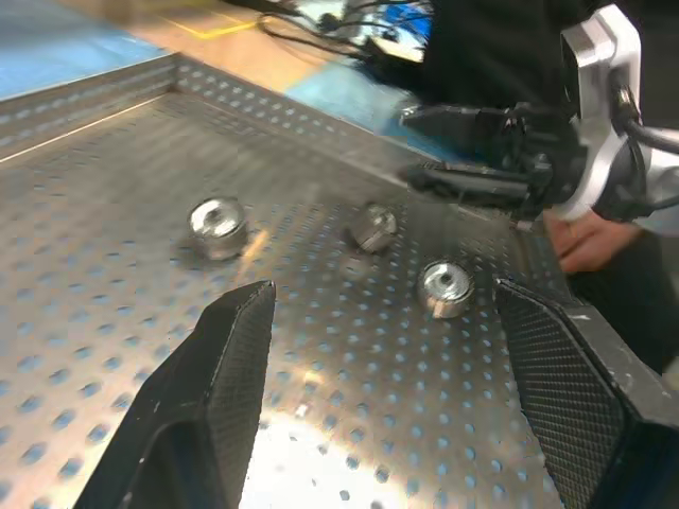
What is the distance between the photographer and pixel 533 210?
0.279m

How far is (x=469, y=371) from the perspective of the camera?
25.0 cm

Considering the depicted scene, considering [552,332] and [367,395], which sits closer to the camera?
[552,332]

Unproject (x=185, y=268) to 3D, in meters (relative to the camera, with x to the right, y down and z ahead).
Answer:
(-0.092, 0.006, 0.243)

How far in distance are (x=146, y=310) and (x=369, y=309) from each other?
0.425 feet

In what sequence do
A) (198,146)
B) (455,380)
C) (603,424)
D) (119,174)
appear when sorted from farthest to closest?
(198,146), (119,174), (455,380), (603,424)

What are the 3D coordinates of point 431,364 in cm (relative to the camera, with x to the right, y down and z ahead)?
(5.3, 6.3, 24.5)

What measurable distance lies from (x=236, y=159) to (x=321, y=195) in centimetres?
8.1

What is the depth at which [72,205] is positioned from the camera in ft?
0.833

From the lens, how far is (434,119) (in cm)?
32.5

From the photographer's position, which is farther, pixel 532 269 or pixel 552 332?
pixel 532 269

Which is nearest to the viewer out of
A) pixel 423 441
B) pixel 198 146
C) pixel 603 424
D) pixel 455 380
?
pixel 603 424

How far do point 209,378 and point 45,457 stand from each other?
0.436ft

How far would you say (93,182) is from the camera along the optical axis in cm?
27.7

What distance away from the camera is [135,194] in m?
0.282

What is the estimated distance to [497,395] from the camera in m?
0.240

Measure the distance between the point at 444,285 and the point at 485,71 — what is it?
333 mm

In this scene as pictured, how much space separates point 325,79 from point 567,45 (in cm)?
45.3

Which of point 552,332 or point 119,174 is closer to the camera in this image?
point 552,332

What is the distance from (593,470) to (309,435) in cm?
14.2

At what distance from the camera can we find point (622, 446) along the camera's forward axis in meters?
0.060

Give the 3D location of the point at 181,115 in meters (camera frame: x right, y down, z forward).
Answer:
(-0.153, -0.137, 0.395)

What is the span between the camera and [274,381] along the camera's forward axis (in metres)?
0.203
